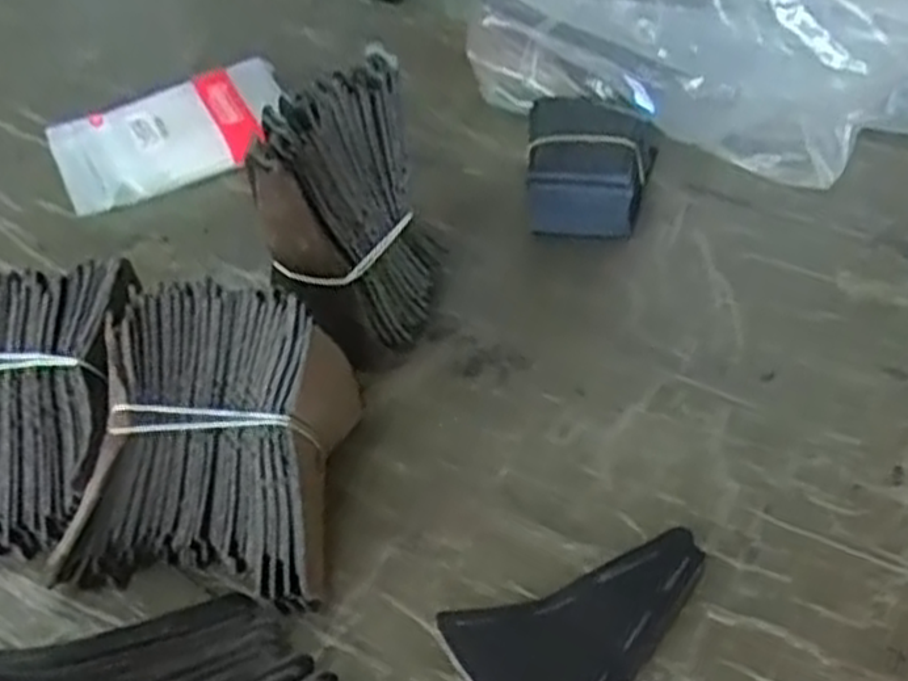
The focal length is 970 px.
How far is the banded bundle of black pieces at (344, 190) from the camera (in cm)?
53.4
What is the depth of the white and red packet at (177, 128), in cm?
70.4
